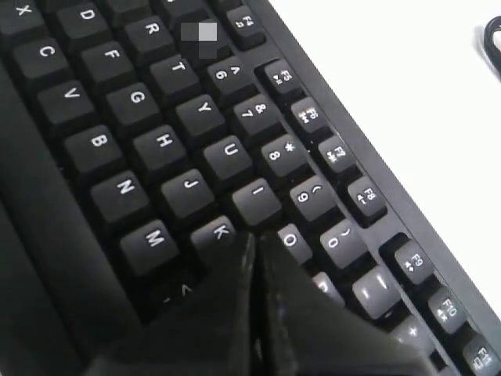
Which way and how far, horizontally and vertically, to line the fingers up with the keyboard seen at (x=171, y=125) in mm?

Go 30 millimeters left and 40 millimeters up.

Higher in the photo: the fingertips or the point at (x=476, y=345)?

In the photo, the fingertips appear higher than the point at (x=476, y=345).

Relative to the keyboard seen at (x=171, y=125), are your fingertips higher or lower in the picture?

The fingertips are lower in the picture.

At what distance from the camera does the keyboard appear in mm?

Maybe 140 millimeters.

